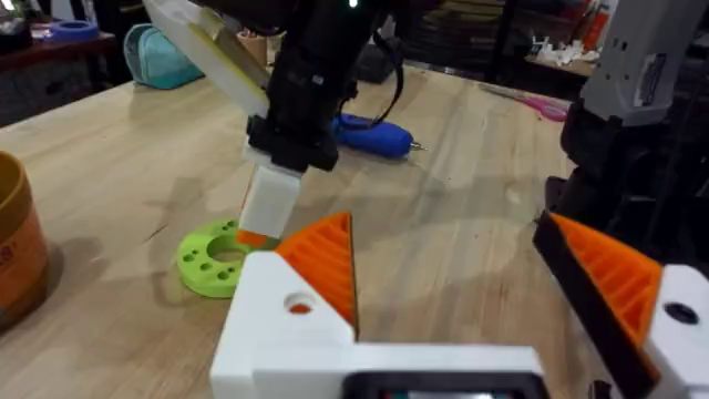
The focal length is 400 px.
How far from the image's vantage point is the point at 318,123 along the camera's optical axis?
0.288m

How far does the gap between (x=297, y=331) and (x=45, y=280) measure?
341 millimetres

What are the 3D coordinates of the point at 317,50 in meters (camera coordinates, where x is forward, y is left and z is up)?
(0.260, 0.022, 0.098)

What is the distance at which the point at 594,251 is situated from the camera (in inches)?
5.44

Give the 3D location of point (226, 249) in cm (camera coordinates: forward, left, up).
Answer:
(39.0, 12.1, -4.5)

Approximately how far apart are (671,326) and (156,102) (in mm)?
706

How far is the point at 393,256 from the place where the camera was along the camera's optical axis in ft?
1.360

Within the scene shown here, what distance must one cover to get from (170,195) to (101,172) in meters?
0.099

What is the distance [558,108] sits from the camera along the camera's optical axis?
82.4 cm

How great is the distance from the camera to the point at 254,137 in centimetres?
27.8

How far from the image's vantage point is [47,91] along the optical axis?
2.104 m

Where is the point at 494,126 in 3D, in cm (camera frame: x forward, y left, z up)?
(72.0, -25.6, 13.7)

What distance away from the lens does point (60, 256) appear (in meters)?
0.367

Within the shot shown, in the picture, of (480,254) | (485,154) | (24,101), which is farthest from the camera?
(24,101)

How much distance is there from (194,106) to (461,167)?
43.2cm

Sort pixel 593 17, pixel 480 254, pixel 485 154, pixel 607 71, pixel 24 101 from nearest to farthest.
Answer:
pixel 607 71 → pixel 480 254 → pixel 485 154 → pixel 593 17 → pixel 24 101

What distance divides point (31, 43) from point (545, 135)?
1442 millimetres

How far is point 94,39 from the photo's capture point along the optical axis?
53.53 inches

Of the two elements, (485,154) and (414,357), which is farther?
(485,154)

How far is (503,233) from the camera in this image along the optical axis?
0.465 metres

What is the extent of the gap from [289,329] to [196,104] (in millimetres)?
640

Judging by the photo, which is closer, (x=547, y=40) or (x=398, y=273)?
(x=398, y=273)

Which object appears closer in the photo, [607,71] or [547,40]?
[607,71]
